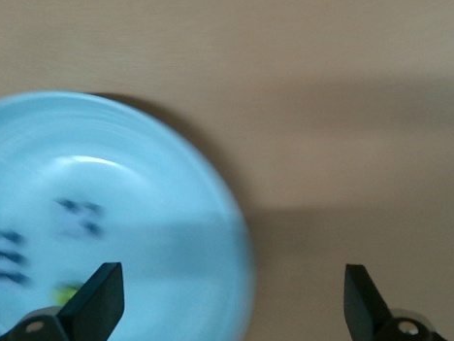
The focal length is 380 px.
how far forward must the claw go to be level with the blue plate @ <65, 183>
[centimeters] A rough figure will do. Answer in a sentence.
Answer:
The forward offset of the blue plate @ <65, 183> from the gripper's fingertips along the gripper's pointing direction is 6 centimeters.
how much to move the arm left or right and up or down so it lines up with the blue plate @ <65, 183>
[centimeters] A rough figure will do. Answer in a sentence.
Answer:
To line the gripper up with the blue plate @ <65, 183>, it should move 11 centimeters to the left and 3 centimeters up.
